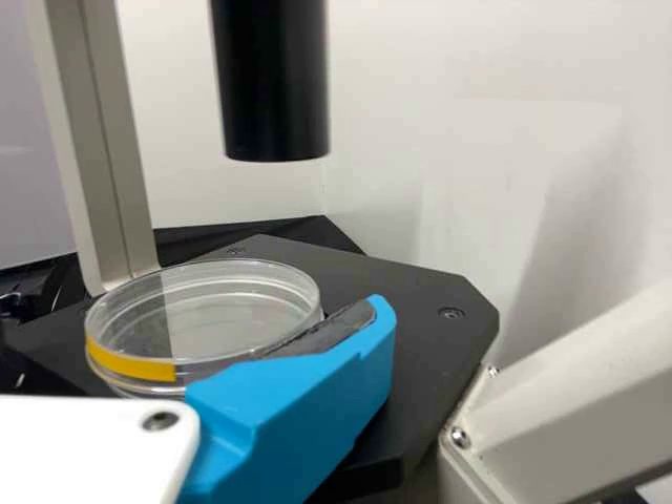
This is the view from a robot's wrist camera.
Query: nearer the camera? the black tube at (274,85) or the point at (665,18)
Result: The black tube at (274,85)
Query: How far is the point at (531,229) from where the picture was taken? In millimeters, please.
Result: 417 millimeters
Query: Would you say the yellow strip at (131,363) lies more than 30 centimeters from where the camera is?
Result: Nope
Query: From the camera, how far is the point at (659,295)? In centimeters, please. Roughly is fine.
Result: 14 centimeters
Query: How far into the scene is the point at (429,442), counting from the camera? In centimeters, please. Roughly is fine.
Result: 16 centimeters
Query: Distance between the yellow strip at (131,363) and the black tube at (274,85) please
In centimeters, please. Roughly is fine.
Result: 11 centimeters
